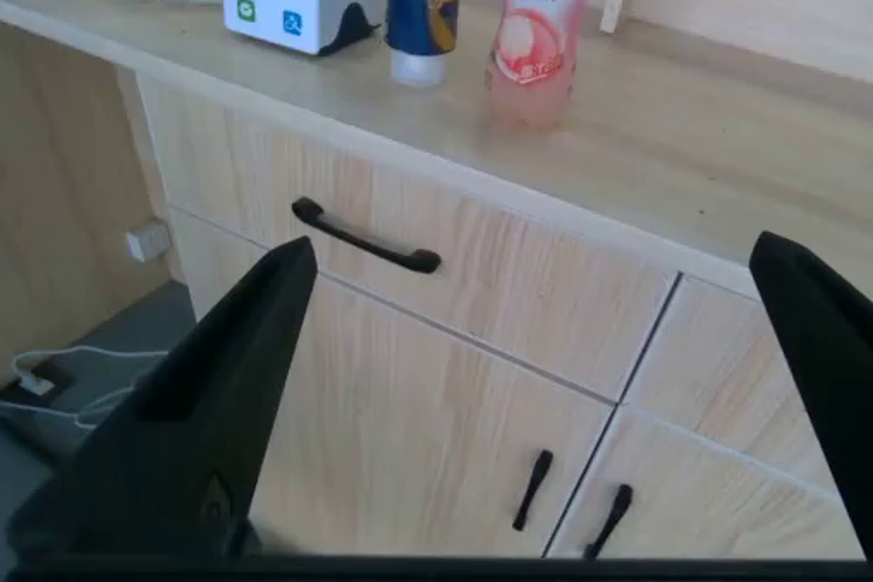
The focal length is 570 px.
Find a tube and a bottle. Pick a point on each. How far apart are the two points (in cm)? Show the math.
Tube: pixel (421, 18), depth ≈ 42.0 cm
Bottle: pixel (538, 45), depth ≈ 37.9 cm
Offset across the image ≈ 9.2 cm
Depth offset = 42.0 − 37.9 = 4.1 cm
Distance = √(offset across the image² + depth offset²) = √(9.2² + 4.1²) = 10.1 cm
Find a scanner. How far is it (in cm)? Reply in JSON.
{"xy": [293, 2], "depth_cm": 45.1}
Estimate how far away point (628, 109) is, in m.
0.474
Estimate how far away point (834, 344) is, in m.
0.093
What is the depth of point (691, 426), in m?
0.413
